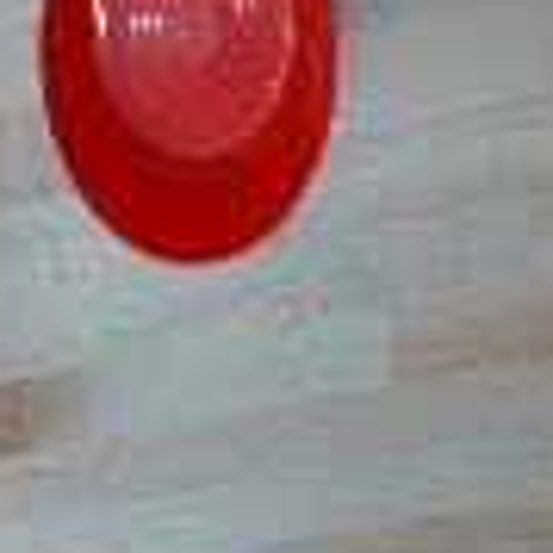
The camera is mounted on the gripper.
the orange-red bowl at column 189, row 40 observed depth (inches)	13.7
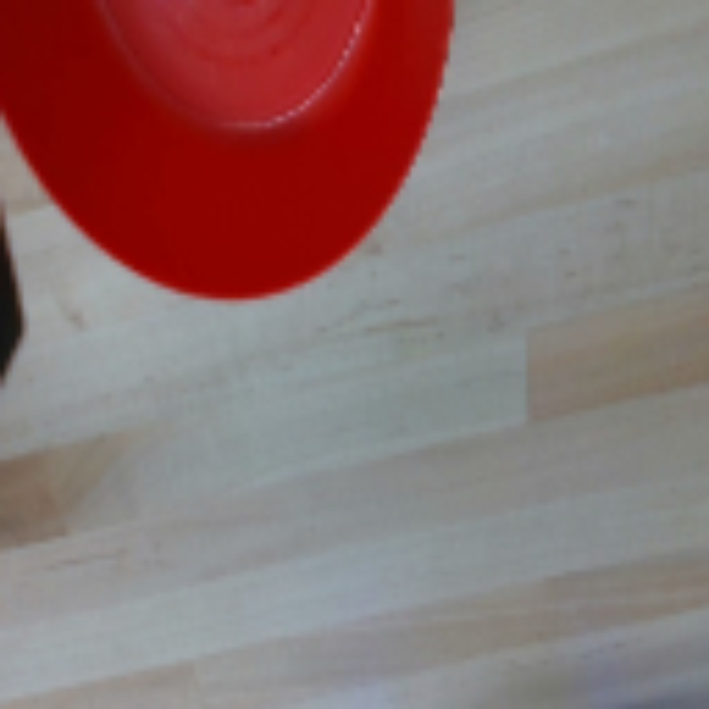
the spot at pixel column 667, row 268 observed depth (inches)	10.1
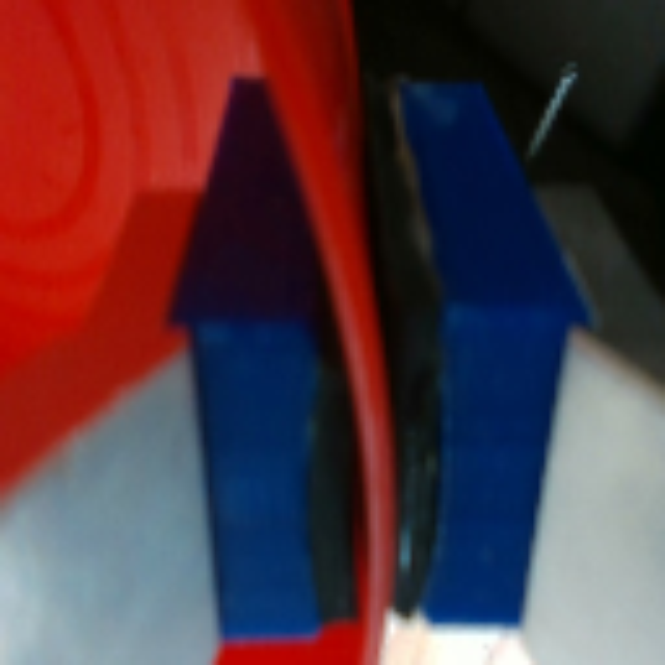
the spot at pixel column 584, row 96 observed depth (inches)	12.1
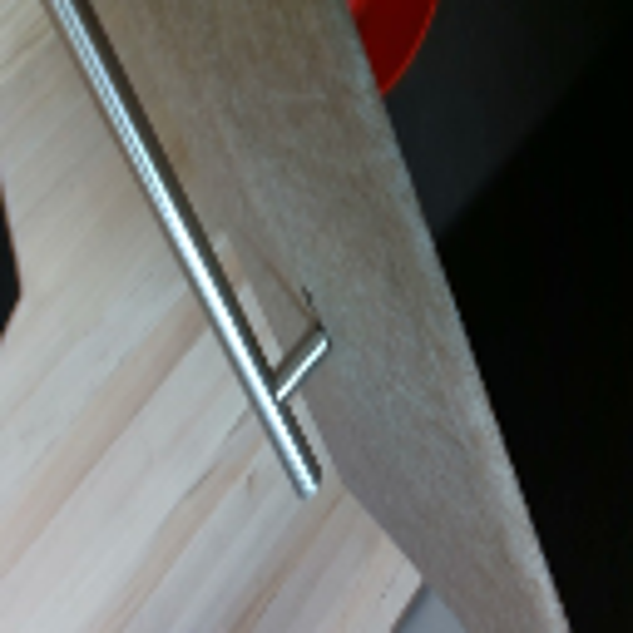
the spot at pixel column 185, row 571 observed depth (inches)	22.1
